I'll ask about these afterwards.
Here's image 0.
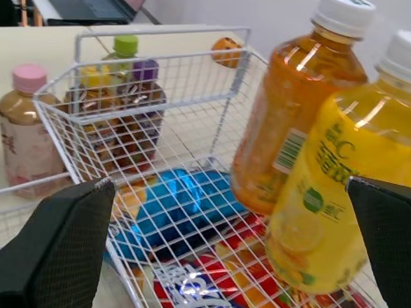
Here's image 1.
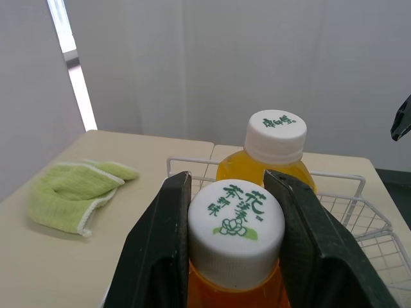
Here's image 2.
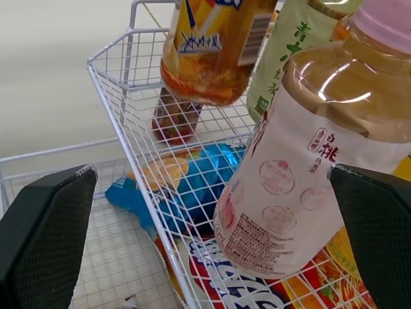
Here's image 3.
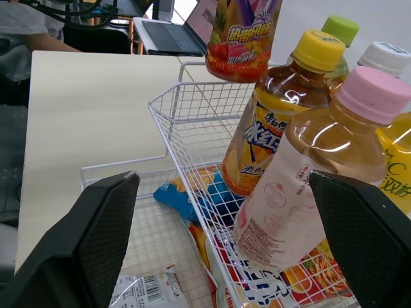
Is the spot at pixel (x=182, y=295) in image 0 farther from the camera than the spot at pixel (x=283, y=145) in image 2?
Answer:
yes
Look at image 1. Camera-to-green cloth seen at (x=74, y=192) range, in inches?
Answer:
about 17.9 inches
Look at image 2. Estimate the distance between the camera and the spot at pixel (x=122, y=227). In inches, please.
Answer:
about 14.8 inches
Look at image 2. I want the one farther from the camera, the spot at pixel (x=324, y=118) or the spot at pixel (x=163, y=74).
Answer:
the spot at pixel (x=163, y=74)
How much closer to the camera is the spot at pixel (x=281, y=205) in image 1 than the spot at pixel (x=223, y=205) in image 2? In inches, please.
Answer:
5.0 inches
